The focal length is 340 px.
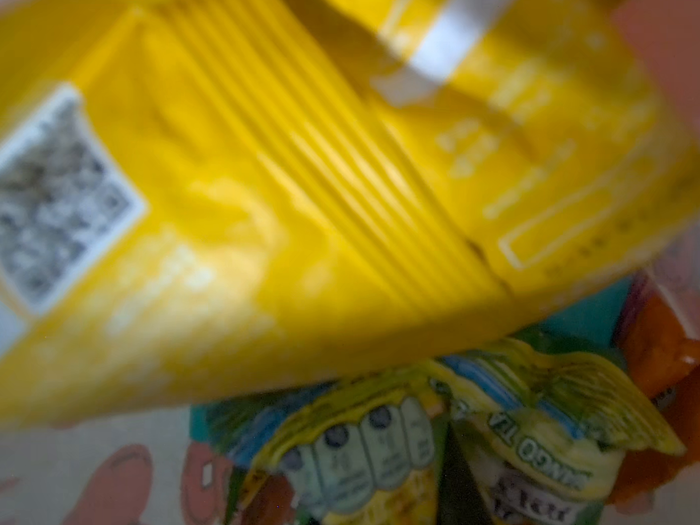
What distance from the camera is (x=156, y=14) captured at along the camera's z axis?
4.9 centimetres

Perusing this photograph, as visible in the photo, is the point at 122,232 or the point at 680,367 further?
the point at 680,367

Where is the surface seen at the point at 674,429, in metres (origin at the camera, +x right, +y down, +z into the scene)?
(0.101, 0.049, 0.093)

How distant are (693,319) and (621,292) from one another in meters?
0.020

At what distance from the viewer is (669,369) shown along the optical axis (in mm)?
94

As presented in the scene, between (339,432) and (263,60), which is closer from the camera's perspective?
(263,60)

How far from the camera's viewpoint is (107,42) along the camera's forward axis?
1.98 inches

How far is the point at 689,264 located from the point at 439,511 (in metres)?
0.097

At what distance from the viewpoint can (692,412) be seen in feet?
0.290

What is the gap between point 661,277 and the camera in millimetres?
100

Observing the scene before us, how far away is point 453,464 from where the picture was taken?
73mm

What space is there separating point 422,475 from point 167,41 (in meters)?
0.081

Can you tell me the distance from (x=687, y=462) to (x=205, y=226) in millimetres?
142

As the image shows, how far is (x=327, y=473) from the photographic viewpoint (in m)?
0.068

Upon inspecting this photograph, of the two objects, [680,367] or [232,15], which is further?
[680,367]

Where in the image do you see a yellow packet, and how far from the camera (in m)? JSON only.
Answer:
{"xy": [284, 180], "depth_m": 0.046}

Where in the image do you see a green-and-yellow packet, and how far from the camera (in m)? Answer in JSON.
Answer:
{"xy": [367, 462], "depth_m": 0.068}

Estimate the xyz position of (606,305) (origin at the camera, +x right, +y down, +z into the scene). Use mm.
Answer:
(87, 14, 104)

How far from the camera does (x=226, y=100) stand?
0.047 meters
